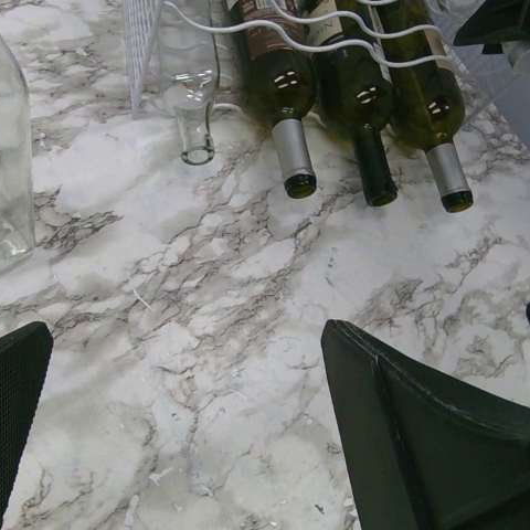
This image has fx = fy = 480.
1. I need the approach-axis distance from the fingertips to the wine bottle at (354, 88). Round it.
14 in
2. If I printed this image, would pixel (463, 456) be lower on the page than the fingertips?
yes
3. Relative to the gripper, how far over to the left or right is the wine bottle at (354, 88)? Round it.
right: 6 in
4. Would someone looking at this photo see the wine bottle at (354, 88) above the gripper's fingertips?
yes
